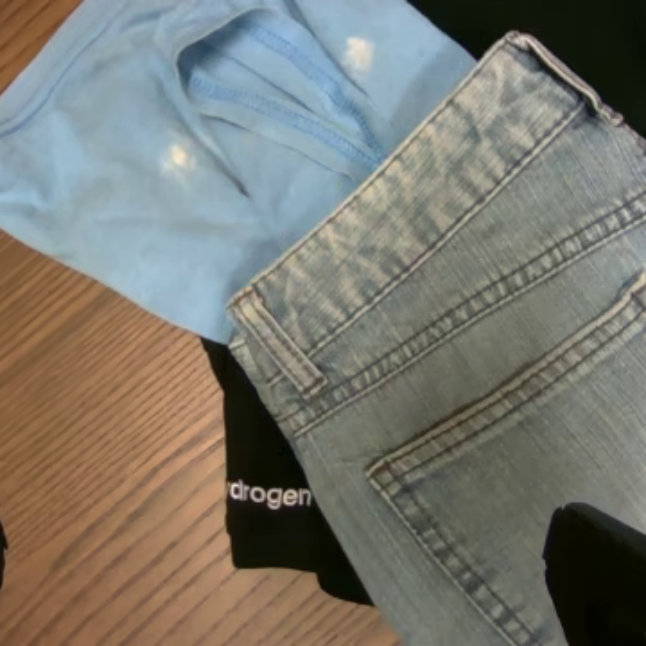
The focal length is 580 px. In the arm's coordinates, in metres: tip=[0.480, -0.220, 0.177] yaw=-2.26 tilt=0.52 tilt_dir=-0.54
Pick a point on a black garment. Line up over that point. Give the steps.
Black garment: pixel (280, 532)
Where the gripper would land: (304, 436)
Offset right in the image ≈ -0.011 m
Offset up in the image ≈ -0.045 m
Image right, in the arm's axes = (cos(yaw), sin(yaw)) = (cos(-2.26), sin(-2.26)) = (-0.636, -0.772)
Image up, in the arm's axes = (-sin(yaw), cos(yaw)) = (0.772, -0.636)
Move = offset right × image right + offset up × image up = -0.011 × (-0.636, -0.772) + (-0.045) × (0.772, -0.636) = (-0.028, 0.037) m
Target = tip + move = (0.480, -0.220) + (-0.028, 0.037) = (0.452, -0.183) m
Length of the move = √((-0.028)² + 0.037²) = 0.046 m
Lined up to begin with (within 0.02 m)? 0.046 ≥ 0.02, so no
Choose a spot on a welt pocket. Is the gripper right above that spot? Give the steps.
Welt pocket: pixel (619, 429)
Where the gripper would land: (304, 436)
Offset right in the image ≈ 0.120 m
Offset up in the image ≈ 0.005 m
Image right, in the arm's axes = (cos(yaw), sin(yaw)) = (cos(-2.26), sin(-2.26)) = (-0.636, -0.772)
Image up, in the arm's axes = (-sin(yaw), cos(yaw)) = (0.772, -0.636)
Move = offset right × image right + offset up × image up = 0.120 × (-0.636, -0.772) + 0.005 × (0.772, -0.636) = (-0.072, -0.096) m
Target = tip + move = (0.480, -0.220) + (-0.072, -0.096) = (0.408, -0.316) m
Length of the move = √((-0.072)² + (-0.096)²) = 0.120 m
Lined up (within 0.02 m)? 0.120 ≥ 0.02, so no
